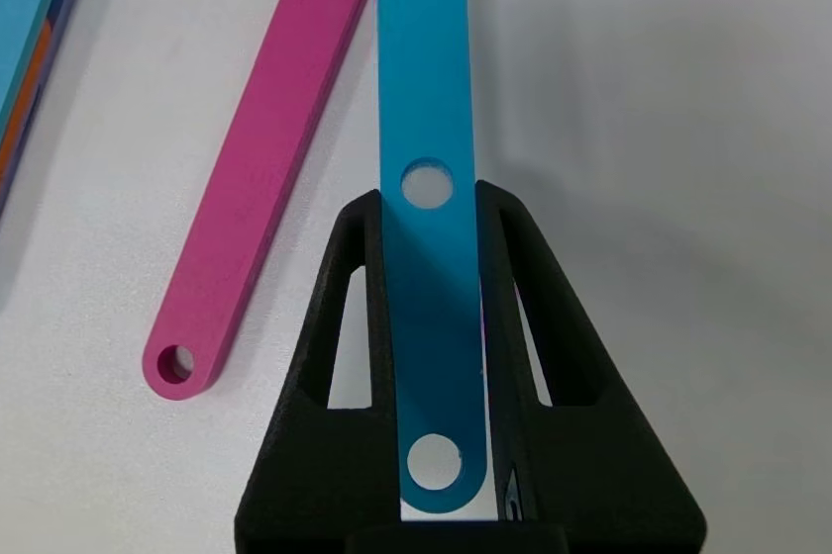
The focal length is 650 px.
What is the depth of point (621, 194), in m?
0.14
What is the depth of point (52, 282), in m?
0.16
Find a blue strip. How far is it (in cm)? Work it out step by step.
Pixel: (424, 35)
Opposite edges: (384, 210), (474, 206)
Apparent size = √((474 - 384)² + (210 - 206)²) = 90 px
True size ≈ 1.7 cm
Distance = focal length × true size / apparent size = 650 × 1.7 / 90 = 12.3 cm
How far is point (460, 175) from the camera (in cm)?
12.6
